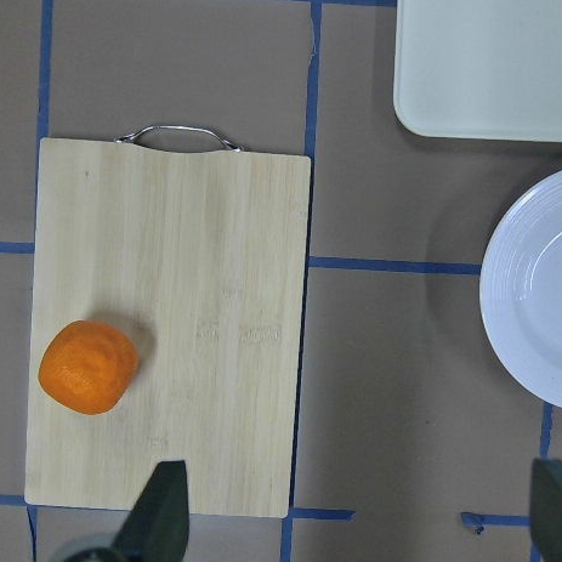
[INFO] the orange along-axis distance ahead of gripper: 27.7 centimetres
[INFO] sideways offset of the orange from fingertips: Left 19.0 centimetres
